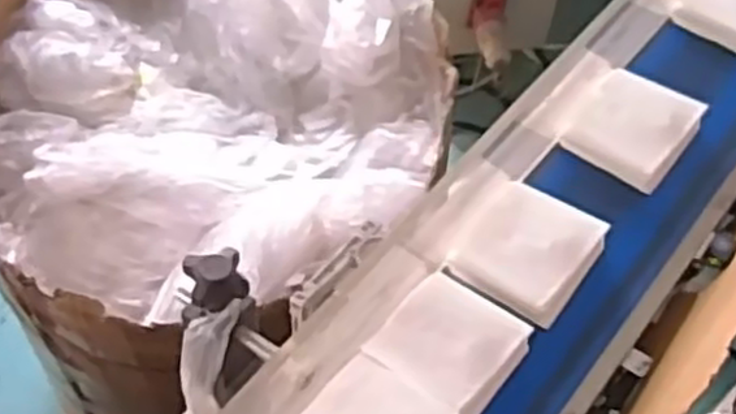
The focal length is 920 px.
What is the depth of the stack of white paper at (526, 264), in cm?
73.5
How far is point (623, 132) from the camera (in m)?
0.79
